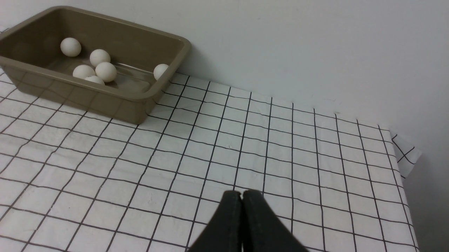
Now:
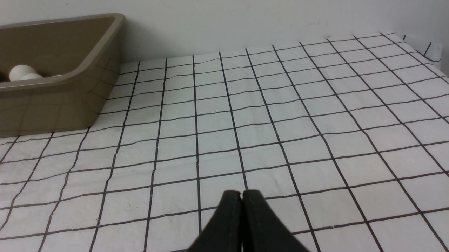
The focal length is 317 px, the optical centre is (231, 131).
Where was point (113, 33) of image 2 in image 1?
[178, 62]
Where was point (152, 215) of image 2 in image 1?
[163, 212]
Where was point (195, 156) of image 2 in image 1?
[203, 179]
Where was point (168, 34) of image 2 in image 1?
[217, 65]
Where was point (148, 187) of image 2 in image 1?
[166, 191]
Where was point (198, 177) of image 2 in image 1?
[200, 197]
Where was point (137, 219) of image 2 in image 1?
[153, 212]
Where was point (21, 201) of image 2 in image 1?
[82, 168]
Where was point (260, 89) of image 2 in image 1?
[268, 141]
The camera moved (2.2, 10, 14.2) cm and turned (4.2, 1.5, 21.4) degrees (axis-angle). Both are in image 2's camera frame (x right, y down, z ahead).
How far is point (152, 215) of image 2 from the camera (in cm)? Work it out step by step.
Same point in image 1: (163, 212)
Lens distortion: small
Corrected for the turn = (163, 212) rotated by (-4.2, -1.5, -21.4) degrees = (192, 259)
Parallax in y = 259 - 215 = 44 px
Pixels from centre = 259 - 131 = 128 px
Depth = (focal length × move down - pixels from centre × move ahead) / parallax = (317 × 10 - 128 × 14.2) / 44 = (3170 - 1817.6) / 44 = 1352.4 / 44 = 30.7 cm
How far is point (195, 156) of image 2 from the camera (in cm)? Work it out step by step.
Same point in image 1: (203, 179)
Lens distortion: small
Corrected for the turn = (203, 179) rotated by (-4.2, -1.5, -21.4) degrees = (218, 211)
Parallax in y = 211 - 156 = 55 px
Pixels from centre = 211 - 131 = 80 px
Depth = (focal length × move down - pixels from centre × move ahead) / parallax = (317 × 10 - 80 × 14.2) / 55 = (3170 - 1136) / 55 = 2034 / 55 = 37.0 cm
